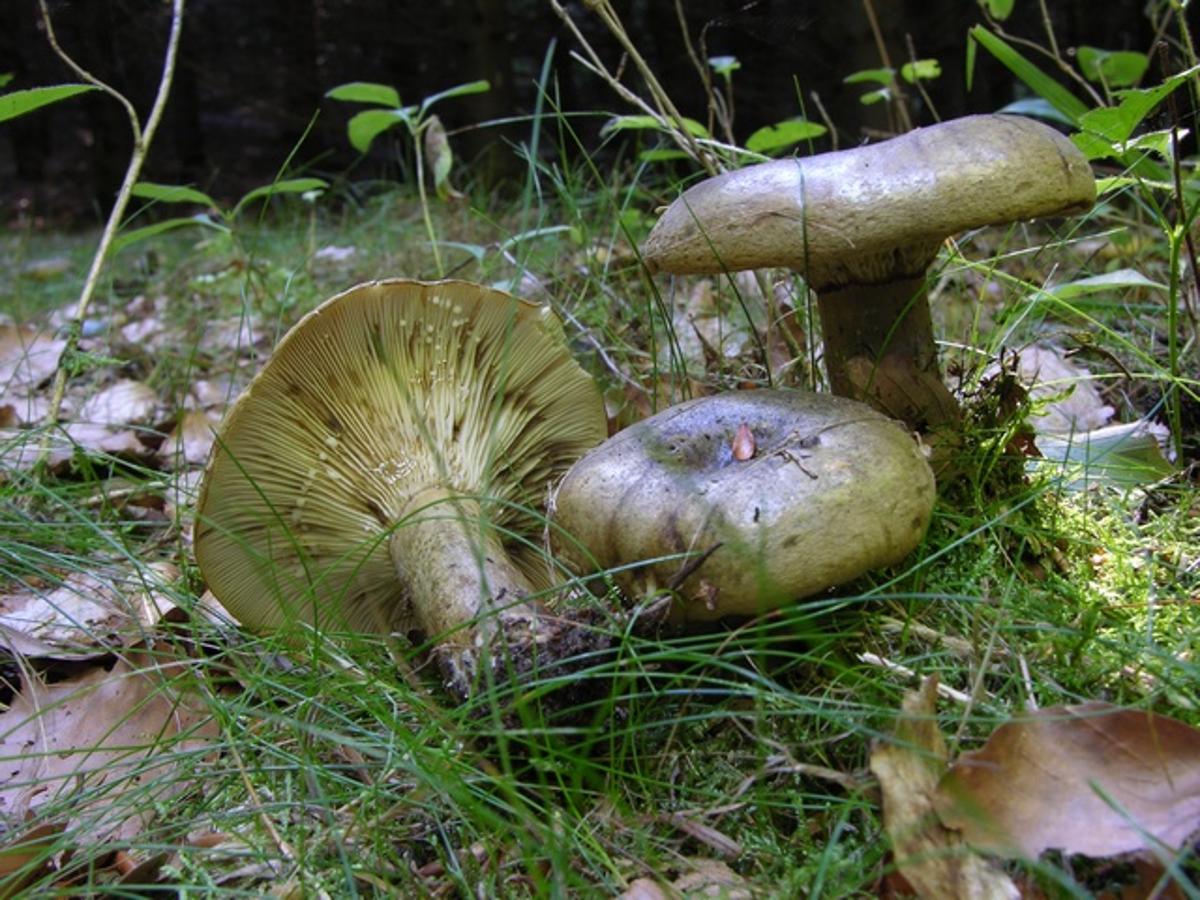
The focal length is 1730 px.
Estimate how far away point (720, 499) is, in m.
0.394
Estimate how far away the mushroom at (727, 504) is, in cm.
41.5
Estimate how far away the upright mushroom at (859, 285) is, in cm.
46.5
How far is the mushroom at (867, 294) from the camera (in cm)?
46.5
